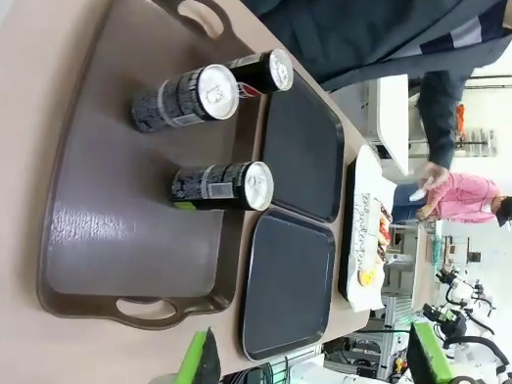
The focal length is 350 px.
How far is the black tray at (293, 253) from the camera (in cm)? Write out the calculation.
Actual size ≈ 26.7 cm
Opposite edges: (280, 354), (297, 218)
Size in the image = √((297 − 280)² + (354 − 218)²) = 137 px
Distance from the camera = focal length × actual size / size in the image = 350 × 26.7 / 137 = 68.2 cm
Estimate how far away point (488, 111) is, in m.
3.753
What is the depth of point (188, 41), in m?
0.394
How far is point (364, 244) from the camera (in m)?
0.933
